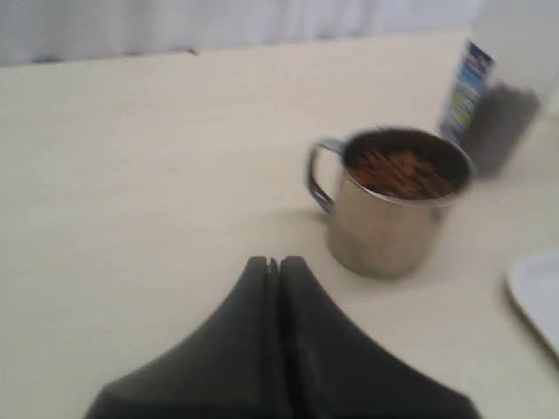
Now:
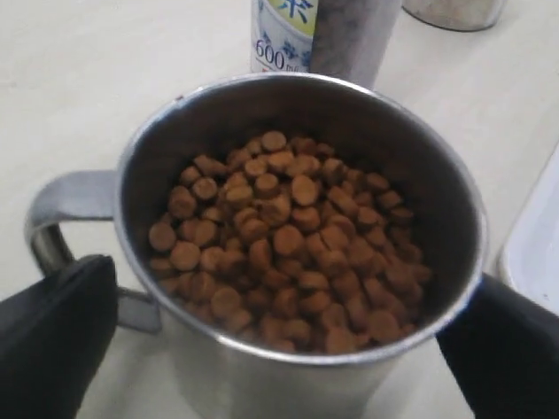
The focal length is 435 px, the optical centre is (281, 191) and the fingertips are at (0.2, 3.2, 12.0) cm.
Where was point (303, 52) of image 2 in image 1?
[459, 133]
